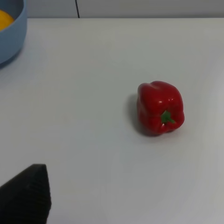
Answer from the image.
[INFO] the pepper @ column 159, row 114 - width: 2.9 inches.
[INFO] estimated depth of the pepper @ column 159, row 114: 16.9 inches.
